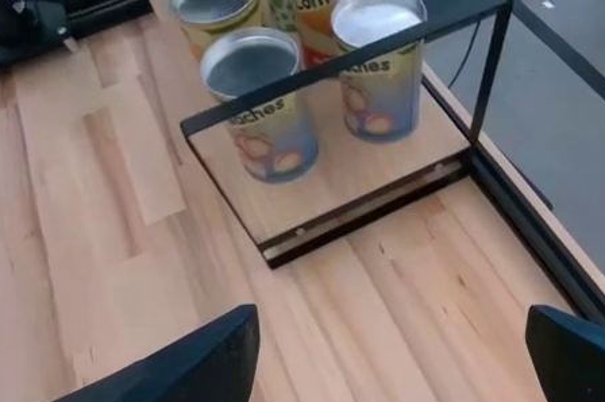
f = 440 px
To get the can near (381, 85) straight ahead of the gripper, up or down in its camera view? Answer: The answer is up.
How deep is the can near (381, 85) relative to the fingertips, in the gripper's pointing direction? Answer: Roughly 251 millimeters.
